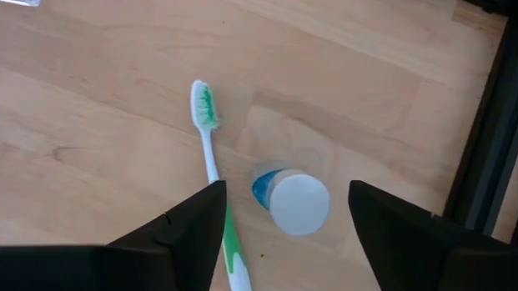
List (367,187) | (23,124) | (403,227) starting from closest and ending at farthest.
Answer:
(403,227) → (367,187) → (23,124)

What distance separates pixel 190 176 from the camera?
0.603 feet

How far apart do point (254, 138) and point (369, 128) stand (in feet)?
0.268

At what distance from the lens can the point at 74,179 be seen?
0.596 ft

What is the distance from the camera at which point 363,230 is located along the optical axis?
0.093 meters

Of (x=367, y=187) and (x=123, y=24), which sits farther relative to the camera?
(x=123, y=24)

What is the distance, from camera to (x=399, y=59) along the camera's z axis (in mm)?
188

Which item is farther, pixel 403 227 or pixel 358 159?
pixel 358 159

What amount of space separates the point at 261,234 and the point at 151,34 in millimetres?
157

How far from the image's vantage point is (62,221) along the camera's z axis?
181 mm

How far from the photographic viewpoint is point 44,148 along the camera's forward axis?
0.181 m

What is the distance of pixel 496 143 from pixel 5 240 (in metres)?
0.336

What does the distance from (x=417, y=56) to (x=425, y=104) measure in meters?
0.034

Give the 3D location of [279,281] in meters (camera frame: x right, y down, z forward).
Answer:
(0.014, 0.094, 0.184)

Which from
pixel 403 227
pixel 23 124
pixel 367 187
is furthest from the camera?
pixel 23 124

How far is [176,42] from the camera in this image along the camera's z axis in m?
0.185

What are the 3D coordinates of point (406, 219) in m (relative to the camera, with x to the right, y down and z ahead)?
(0.039, 0.020, 0.070)

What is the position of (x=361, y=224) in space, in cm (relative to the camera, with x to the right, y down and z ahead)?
(3.6, 2.8, 9.4)

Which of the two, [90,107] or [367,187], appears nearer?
[367,187]

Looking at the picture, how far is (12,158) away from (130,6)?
0.131 m

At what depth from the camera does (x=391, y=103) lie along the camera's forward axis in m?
0.188

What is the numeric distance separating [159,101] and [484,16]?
240 millimetres

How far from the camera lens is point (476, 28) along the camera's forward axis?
0.190 meters
